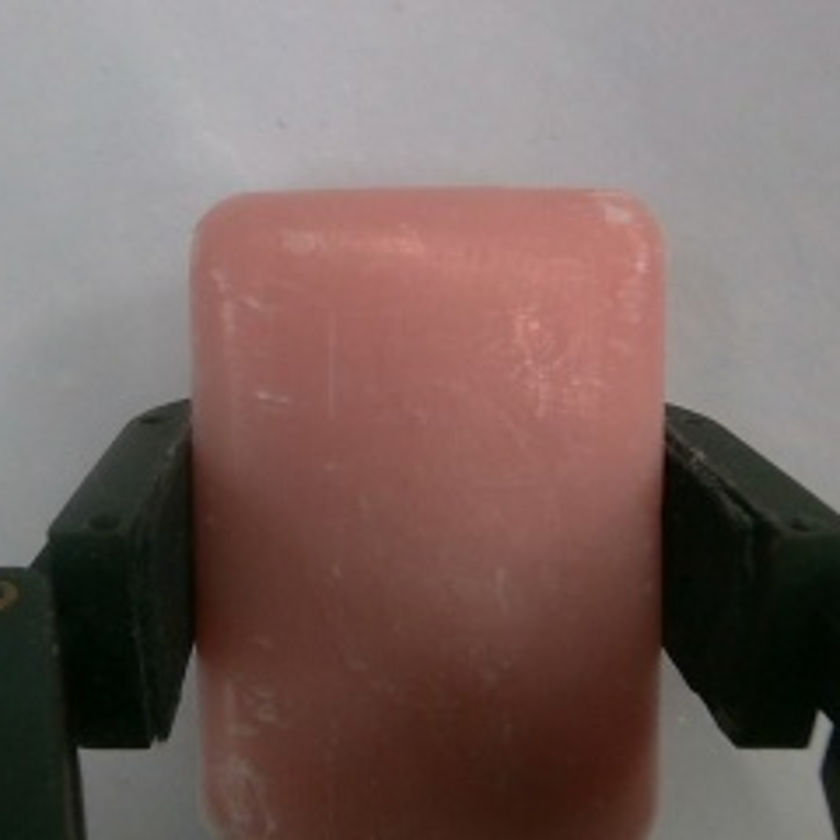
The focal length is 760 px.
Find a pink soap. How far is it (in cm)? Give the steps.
Location: (425, 323)
Edges: (197, 514), (656, 514)
Span in pixels = 656 - 197 = 459 px
Physical span ≈ 4.5 cm
Distance = focal length · physical span / span in pixels = 760 · 4.5 / 459 = 7.5 cm
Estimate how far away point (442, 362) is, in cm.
7.0
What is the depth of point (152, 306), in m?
0.108
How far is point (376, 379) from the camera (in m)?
0.070
